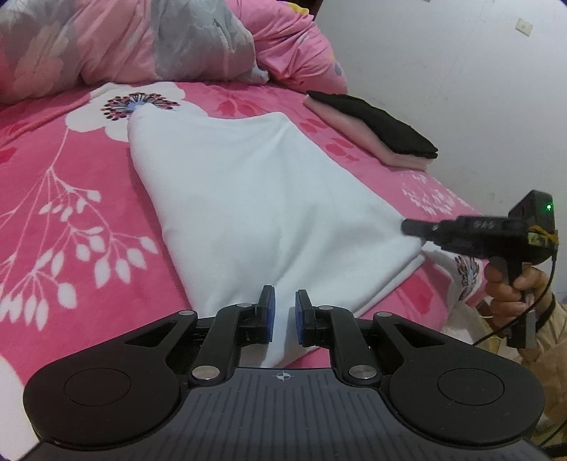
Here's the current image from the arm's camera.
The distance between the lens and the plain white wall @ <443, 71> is 39.4 inches.
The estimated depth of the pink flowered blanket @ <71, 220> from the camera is 6.5 inches.
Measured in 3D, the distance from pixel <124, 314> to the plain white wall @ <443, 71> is 60.9 inches.
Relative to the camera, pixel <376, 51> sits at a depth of 49.7 inches.
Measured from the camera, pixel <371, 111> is 21.2 inches away.
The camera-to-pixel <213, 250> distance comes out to 6.0 inches.
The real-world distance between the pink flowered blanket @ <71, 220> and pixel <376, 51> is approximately 67.4 inches.
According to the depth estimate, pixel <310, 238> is 7.7 inches from the camera.
